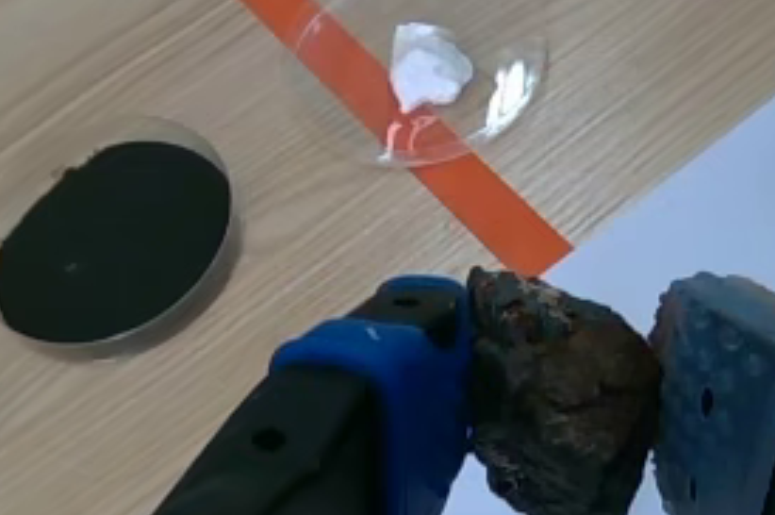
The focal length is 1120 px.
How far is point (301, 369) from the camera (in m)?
0.114
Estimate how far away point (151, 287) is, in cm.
35.0
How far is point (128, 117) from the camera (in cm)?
39.2
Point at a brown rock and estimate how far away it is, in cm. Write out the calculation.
Pixel: (558, 456)
Endpoints: (473, 409), (656, 406)
Size in pixels = sqrt((656 - 473)^2 + (409 - 406)^2) = 183 px
Physical size: about 2.3 cm
Distance from the camera = focal length * physical size / size in pixels = 1120 * 2.3 / 183 = 14.1 cm
